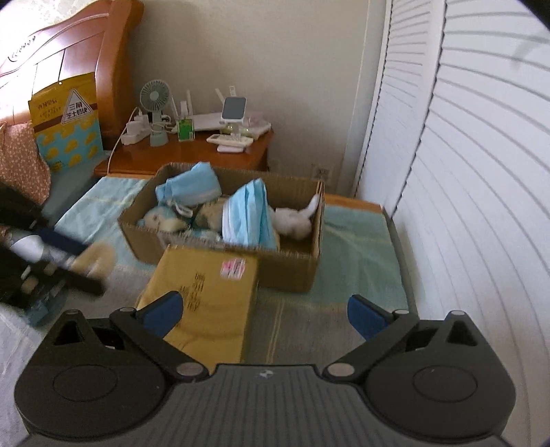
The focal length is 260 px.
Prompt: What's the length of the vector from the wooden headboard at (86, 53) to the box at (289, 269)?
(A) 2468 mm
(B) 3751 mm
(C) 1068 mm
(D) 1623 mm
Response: (C)

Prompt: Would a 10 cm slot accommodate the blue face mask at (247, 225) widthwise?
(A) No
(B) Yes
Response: (B)

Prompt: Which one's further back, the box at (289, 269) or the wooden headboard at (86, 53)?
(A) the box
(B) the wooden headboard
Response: (B)

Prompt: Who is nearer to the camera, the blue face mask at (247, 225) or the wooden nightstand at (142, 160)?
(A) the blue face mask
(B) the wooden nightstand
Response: (A)

